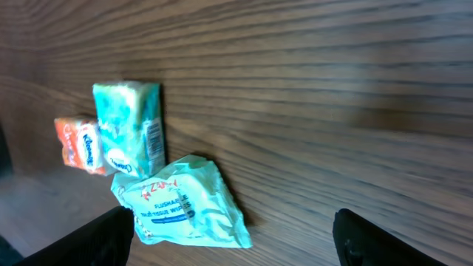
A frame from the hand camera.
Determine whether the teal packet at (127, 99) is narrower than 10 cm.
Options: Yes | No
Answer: Yes
